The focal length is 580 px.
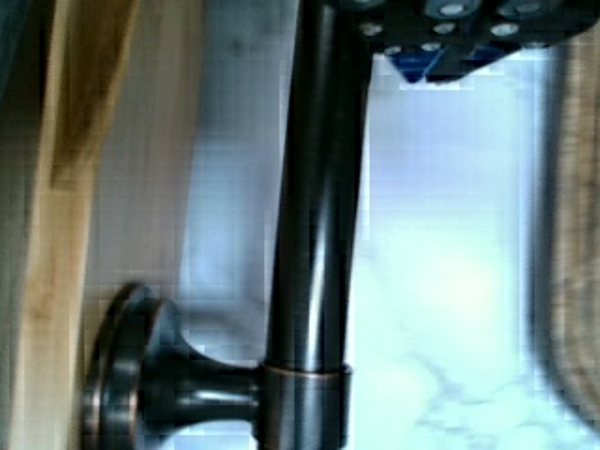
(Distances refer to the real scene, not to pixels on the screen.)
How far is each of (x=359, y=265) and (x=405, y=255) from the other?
0.019m

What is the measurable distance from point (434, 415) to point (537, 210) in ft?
0.302

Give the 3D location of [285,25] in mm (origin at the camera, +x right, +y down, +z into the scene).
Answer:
(-6, -80, 231)

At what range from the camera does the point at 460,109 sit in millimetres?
237

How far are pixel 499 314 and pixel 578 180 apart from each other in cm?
6.0

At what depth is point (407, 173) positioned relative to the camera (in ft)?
0.775

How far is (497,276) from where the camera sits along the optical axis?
0.233 metres

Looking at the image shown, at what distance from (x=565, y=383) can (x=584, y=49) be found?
129mm

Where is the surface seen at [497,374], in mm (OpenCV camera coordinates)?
(79, 60, 232)

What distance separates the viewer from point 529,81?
236mm

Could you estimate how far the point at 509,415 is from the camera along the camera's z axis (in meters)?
0.231

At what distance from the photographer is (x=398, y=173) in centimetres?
23.6

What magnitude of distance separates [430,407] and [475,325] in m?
0.038

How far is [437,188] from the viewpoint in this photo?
23.5 centimetres

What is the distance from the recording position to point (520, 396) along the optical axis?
0.231 m

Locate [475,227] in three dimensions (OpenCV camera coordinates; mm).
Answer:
(71, 1, 234)

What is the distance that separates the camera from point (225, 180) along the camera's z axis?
23.0 centimetres

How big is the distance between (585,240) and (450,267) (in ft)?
0.168
